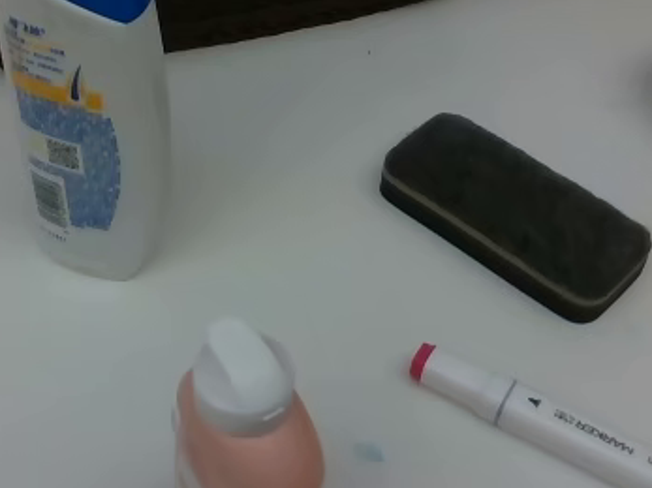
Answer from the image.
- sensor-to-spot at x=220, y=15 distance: 511 millimetres
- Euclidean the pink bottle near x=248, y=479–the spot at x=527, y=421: 150 millimetres
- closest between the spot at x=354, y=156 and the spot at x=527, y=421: the spot at x=527, y=421
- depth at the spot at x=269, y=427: 310 millimetres
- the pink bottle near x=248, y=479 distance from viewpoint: 314 millimetres
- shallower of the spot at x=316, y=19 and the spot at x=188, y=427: the spot at x=188, y=427
